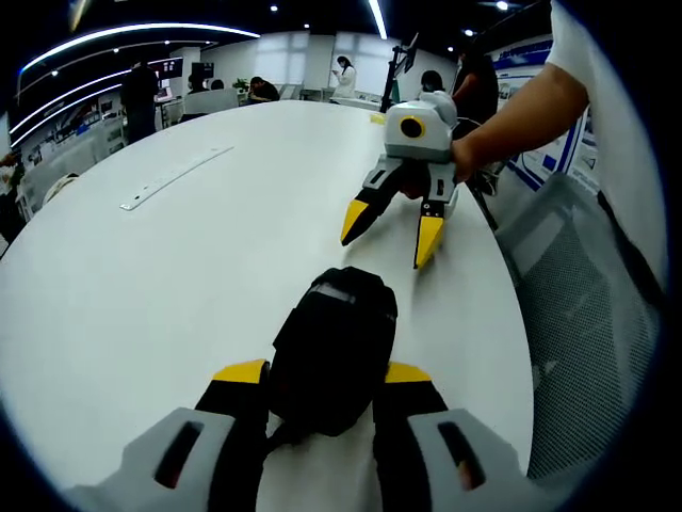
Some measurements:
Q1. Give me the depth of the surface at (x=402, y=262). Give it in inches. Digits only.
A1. 9.3

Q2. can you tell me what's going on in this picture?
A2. a gripper with yellow-tipped fingers is closed around a dark object on a white table, while someone holds a second gripper nearby and other people are in the room behind.

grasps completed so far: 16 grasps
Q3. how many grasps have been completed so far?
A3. 16 grasps

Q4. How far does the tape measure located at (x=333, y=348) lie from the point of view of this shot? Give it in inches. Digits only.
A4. 3.0

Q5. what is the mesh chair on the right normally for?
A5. sitting on

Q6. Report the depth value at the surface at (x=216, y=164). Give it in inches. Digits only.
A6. 14.4

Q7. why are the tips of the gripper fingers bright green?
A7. they're yellow, not green

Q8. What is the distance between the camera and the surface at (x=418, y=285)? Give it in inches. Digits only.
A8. 8.4

